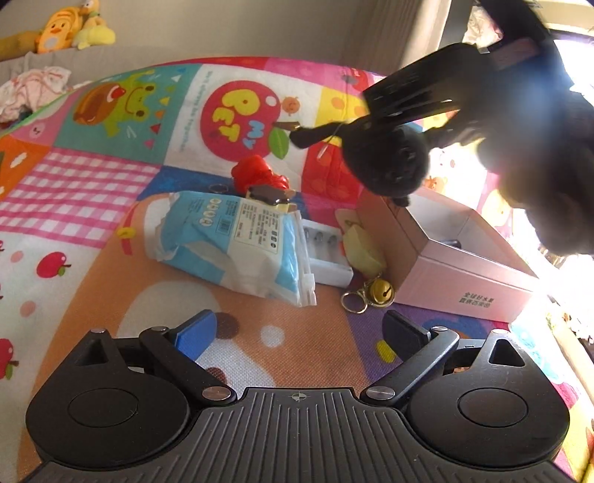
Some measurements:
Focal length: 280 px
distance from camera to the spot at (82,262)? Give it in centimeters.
16.4 cm
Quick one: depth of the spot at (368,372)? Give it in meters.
0.167 m
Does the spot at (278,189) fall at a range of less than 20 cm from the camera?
no
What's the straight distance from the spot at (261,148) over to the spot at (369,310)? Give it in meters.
0.273 m
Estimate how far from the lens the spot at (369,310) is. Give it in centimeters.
22.0 cm
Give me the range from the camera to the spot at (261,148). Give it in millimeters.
379 mm
